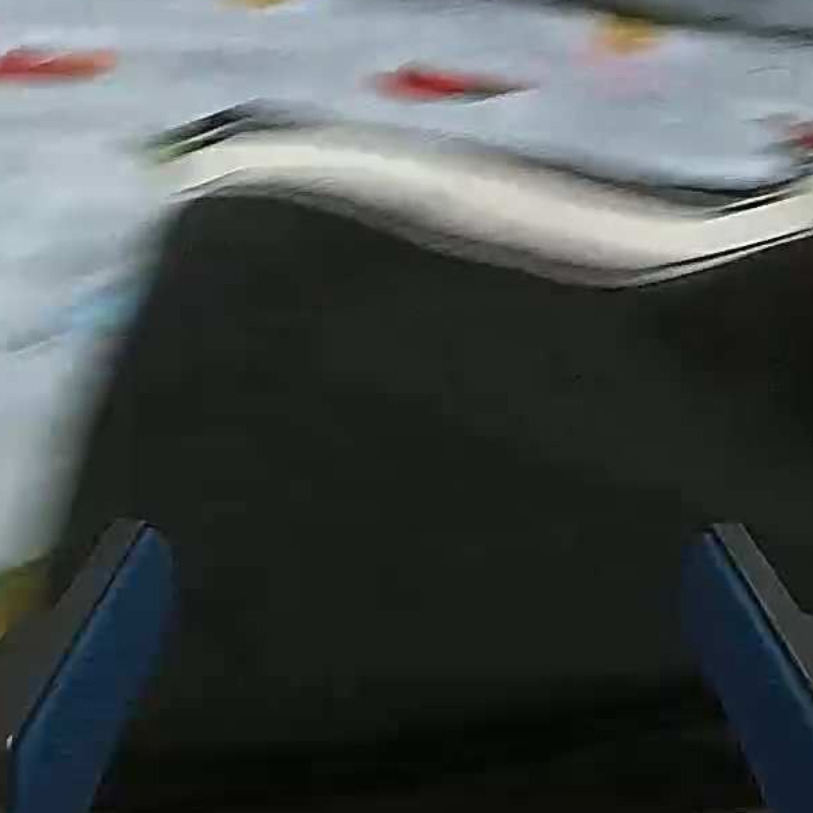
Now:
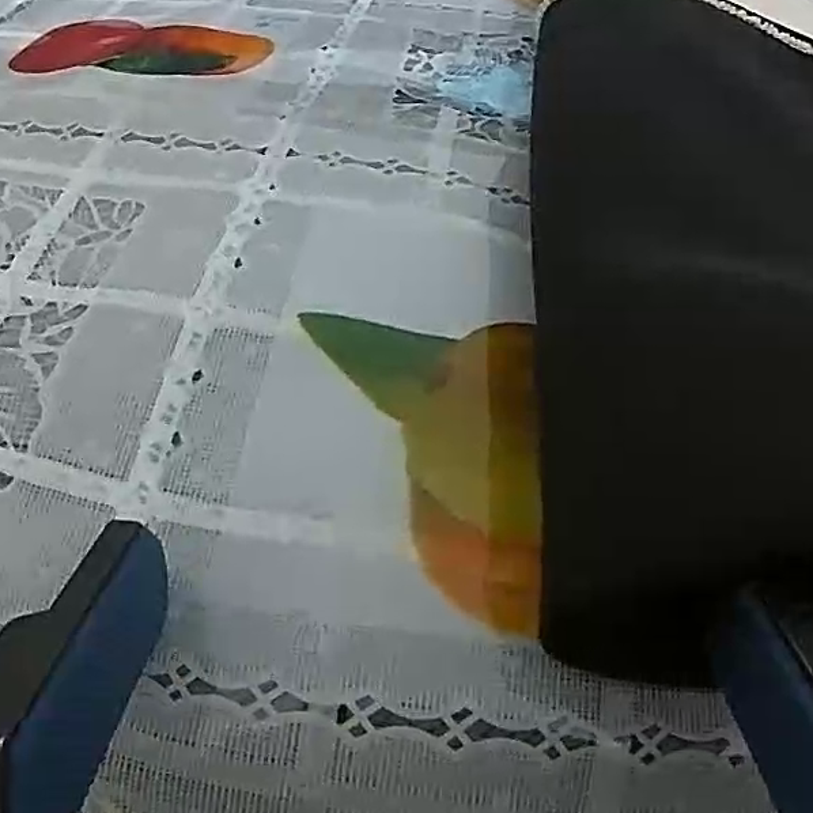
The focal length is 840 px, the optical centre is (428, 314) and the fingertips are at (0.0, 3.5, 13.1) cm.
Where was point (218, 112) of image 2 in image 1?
out of view
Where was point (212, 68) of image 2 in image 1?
out of view
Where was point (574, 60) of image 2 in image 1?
[167, 280]
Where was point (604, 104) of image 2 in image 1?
[182, 324]
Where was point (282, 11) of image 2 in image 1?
out of view
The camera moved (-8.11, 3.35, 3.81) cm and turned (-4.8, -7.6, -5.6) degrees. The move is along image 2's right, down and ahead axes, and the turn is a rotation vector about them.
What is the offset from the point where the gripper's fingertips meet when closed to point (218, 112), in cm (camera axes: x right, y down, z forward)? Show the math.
In image 1: out of view, so can't triangulate
Depth by eye ≈ 20.8 cm
Right of the camera ≈ -5.4 cm
Down from the camera ≈ -5.2 cm
Offset = (right, down, depth) - fingertips = (-5.4, -5.2, 20.8) - (0.0, 3.5, 13.1) = (-5.4, -8.7, 7.7) cm
Would closing now pinch that exact spot? no
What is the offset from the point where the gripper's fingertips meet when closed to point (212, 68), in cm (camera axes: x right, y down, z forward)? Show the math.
In image 1: out of view, so can't triangulate
Depth by eye ≈ 22.6 cm
Right of the camera ≈ -6.1 cm
Down from the camera ≈ -7.0 cm
Offset = (right, down, depth) - fingertips = (-6.1, -7.0, 22.6) - (0.0, 3.5, 13.1) = (-6.1, -10.5, 9.5) cm
Would closing now pinch that exact spot? no
